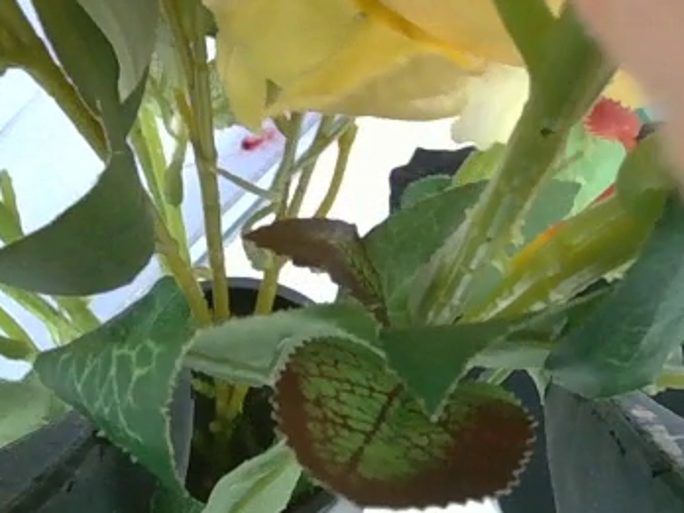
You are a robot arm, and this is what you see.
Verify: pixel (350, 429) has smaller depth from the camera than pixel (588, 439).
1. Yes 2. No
1
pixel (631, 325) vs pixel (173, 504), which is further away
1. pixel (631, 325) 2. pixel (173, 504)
2
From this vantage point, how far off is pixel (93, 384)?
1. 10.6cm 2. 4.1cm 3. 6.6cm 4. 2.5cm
1
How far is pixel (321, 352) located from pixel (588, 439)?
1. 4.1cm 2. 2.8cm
1
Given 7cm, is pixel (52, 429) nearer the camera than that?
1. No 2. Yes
1
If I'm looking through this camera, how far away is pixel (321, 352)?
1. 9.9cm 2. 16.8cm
1
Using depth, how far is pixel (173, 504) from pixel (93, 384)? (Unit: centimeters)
2.7cm
